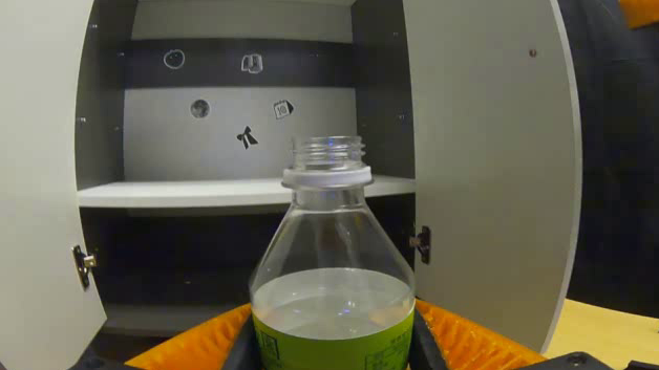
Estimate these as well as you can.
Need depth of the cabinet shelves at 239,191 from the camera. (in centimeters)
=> 43.3 centimeters
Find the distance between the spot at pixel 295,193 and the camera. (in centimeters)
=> 11.5 centimeters
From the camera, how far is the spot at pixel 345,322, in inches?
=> 3.9 inches
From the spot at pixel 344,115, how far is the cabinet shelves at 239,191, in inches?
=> 15.0 inches
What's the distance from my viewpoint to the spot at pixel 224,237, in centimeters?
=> 64.4 centimeters
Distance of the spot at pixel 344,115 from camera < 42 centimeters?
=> No
